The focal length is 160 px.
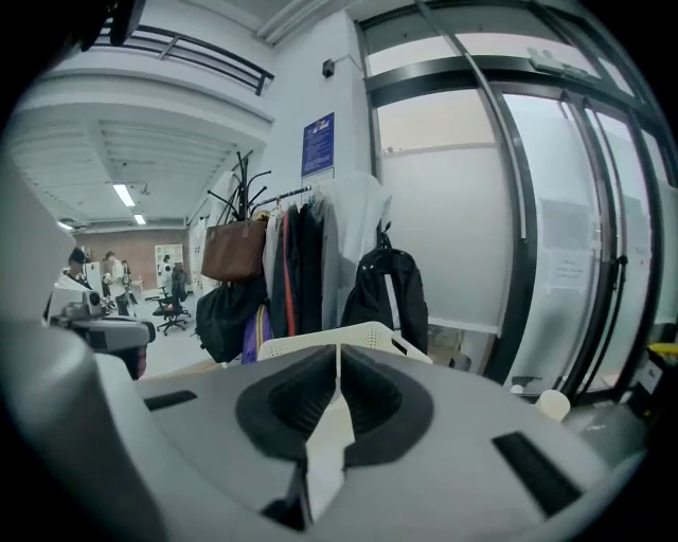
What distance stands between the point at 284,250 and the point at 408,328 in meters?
0.604

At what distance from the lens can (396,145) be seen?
100.2 cm

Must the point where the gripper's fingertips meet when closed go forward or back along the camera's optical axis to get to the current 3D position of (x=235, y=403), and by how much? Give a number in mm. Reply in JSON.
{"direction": "back", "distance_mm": 69}

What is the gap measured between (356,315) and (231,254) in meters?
0.620

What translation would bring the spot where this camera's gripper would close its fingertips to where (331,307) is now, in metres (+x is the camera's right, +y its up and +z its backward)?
(-0.012, -0.113, -0.551)

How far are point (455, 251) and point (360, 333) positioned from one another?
83.4 centimetres

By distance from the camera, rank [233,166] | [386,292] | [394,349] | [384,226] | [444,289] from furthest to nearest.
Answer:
1. [233,166]
2. [444,289]
3. [384,226]
4. [386,292]
5. [394,349]

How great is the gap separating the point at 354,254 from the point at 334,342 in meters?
0.383

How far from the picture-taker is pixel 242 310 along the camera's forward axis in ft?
2.357

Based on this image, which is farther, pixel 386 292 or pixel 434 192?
pixel 434 192

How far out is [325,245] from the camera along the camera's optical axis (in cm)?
68.5

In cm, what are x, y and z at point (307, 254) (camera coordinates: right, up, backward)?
(-12.4, 6.0, -70.6)

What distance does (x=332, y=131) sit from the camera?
2.920 feet

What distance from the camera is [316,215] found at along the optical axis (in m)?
0.733

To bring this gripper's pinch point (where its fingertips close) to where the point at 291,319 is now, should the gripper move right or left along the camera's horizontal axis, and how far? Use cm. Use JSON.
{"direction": "left", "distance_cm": 19.9}

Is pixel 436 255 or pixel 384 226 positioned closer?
pixel 384 226

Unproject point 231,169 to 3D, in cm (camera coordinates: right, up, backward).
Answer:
(-146.0, 138.0, -180.8)

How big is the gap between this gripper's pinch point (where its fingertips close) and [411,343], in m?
0.535

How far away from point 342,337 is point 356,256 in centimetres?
35.3

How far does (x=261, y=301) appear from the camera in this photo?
0.770 meters

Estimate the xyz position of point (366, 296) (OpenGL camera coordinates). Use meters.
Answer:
(0.105, -0.100, -0.540)

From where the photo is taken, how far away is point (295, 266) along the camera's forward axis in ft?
2.341

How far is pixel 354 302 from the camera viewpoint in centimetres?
57.9

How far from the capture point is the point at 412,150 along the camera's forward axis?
941 mm

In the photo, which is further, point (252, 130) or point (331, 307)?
point (252, 130)

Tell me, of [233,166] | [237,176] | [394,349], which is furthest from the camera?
[233,166]

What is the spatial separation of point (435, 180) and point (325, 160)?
0.744m
